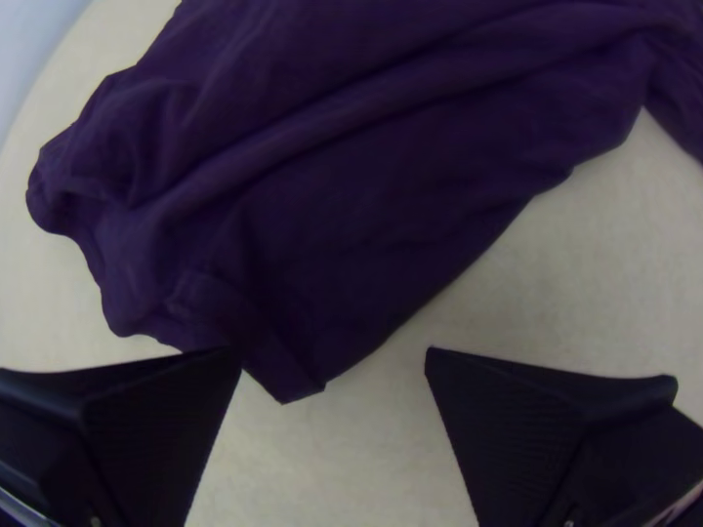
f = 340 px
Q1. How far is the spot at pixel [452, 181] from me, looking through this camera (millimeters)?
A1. ~129 millimeters

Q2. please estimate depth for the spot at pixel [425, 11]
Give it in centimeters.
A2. ~11.1 centimeters

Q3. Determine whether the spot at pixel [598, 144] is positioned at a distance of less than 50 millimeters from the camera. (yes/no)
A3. no

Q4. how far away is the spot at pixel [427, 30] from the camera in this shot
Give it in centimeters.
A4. ~11.3 centimeters

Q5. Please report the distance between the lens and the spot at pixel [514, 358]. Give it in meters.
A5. ~0.135 meters

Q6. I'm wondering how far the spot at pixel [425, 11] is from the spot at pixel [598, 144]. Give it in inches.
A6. ~3.8 inches

